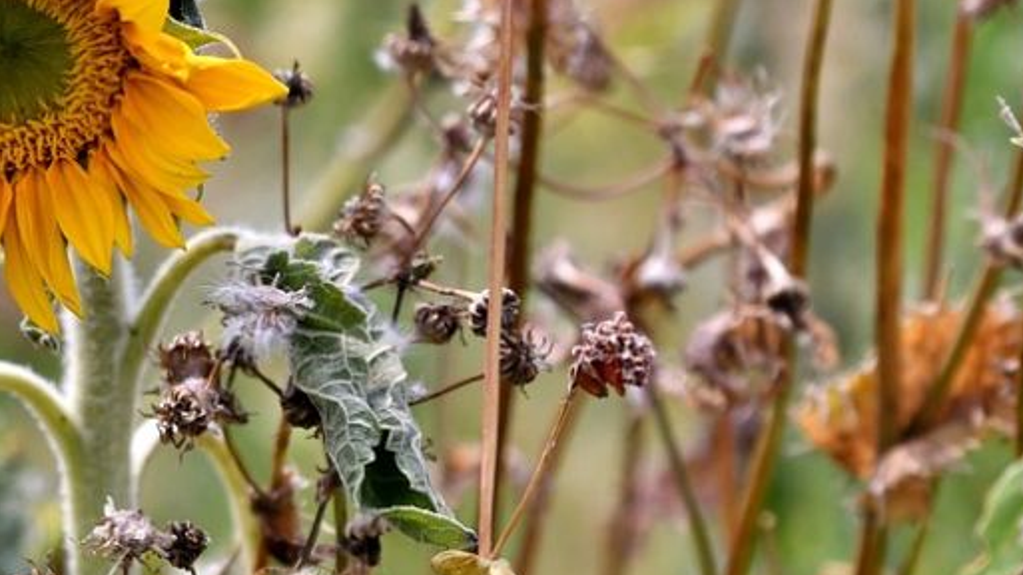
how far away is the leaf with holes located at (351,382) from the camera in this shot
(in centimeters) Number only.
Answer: 75.8
